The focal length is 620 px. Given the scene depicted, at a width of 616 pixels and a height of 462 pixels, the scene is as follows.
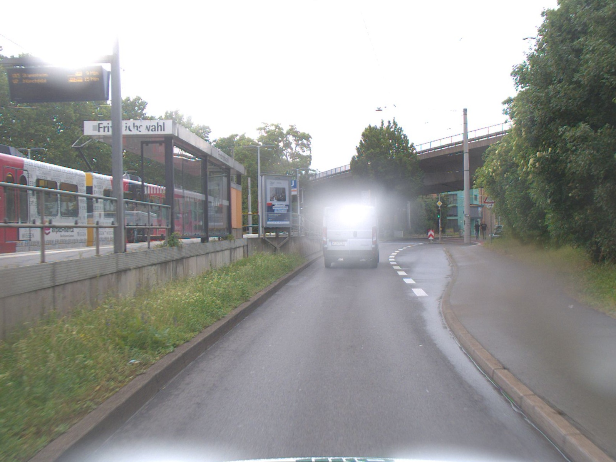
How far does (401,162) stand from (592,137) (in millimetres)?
52743

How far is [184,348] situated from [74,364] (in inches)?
61.7

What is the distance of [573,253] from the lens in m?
19.2

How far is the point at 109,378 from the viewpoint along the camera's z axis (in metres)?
5.56

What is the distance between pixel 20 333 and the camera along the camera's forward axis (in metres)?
6.65

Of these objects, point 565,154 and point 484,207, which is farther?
point 484,207

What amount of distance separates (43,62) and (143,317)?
566cm

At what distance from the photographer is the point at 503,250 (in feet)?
94.9

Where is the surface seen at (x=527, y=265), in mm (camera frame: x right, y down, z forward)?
(6904, 1049, 19517)

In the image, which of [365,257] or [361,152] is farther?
[361,152]

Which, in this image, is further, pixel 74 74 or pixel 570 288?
pixel 570 288

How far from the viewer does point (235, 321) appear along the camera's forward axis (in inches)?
376

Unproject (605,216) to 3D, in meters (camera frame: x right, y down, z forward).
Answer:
(6.97, -0.32, 14.51)

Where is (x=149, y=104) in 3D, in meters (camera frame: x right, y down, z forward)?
(-17.03, -12.88, 66.70)

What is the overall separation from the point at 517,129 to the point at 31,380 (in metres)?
14.9

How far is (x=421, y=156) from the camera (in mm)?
71514

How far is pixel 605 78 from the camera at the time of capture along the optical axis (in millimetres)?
11455

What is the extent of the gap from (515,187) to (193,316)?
19097 mm

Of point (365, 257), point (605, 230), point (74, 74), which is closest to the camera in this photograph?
point (74, 74)

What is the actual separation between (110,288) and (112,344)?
3232 mm

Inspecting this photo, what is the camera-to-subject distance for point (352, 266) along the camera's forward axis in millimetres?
23513

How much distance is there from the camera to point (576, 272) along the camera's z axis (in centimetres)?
1467

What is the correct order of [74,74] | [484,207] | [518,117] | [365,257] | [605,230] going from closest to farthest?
[74,74], [605,230], [518,117], [365,257], [484,207]
